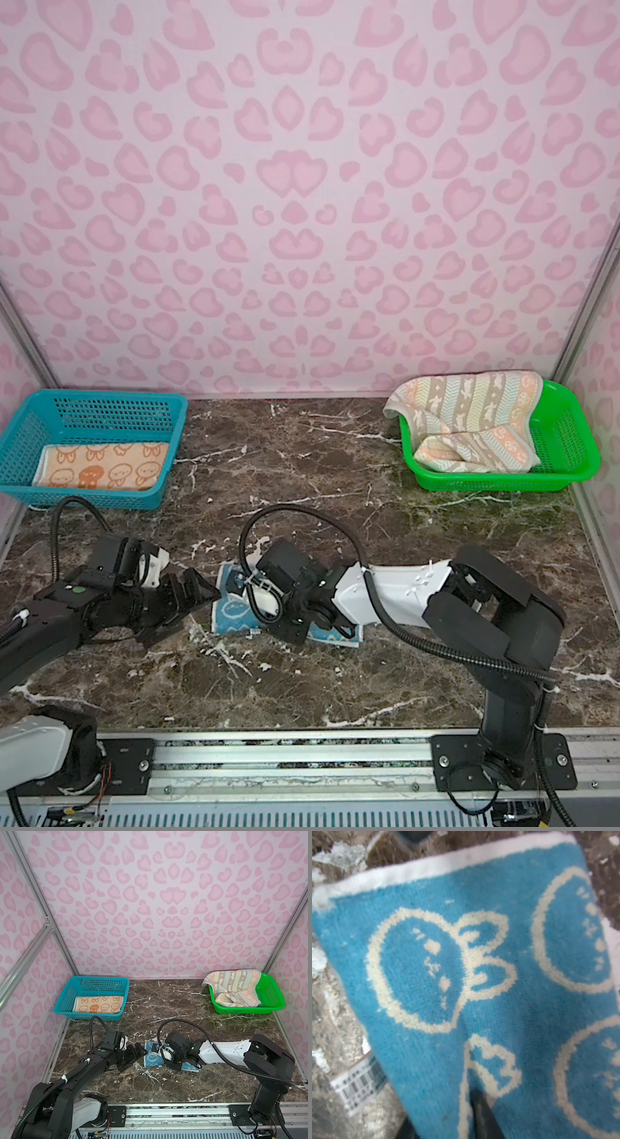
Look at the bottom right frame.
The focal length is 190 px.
Shift needed to aim at the white barcode label located at column 360, row 1086, excluding any forward motion?
[A] 4.4 cm left and 0.4 cm up [B] 4.4 cm right and 0.4 cm up
Answer: [A]
What is the depth gap between the gripper fingertips and the white barcode label located at column 360, row 1086, along the approach direction only in cm?
Answer: 0.6 cm
